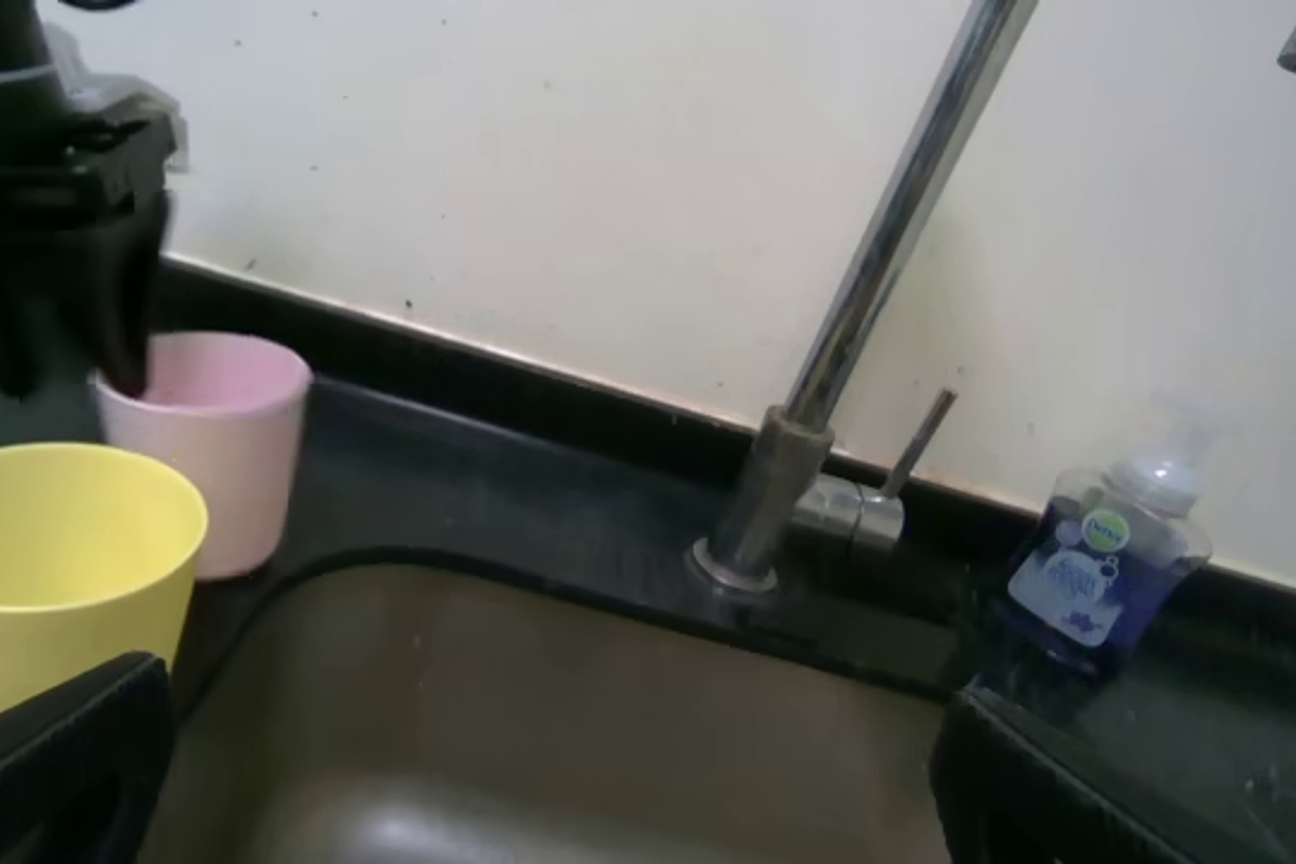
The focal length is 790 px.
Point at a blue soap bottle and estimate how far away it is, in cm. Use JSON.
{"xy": [1095, 567], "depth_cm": 46.9}
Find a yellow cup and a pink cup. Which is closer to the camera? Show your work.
Yellow cup: pixel (42, 577), depth ≈ 25.4 cm
Pink cup: pixel (224, 445), depth ≈ 29.2 cm
Depths: 25.4 < 29.2
Closer: yellow cup
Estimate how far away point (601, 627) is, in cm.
40.8
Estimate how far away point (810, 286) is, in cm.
49.4
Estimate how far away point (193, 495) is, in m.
0.246
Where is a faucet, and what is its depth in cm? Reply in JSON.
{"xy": [846, 361], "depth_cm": 39.8}
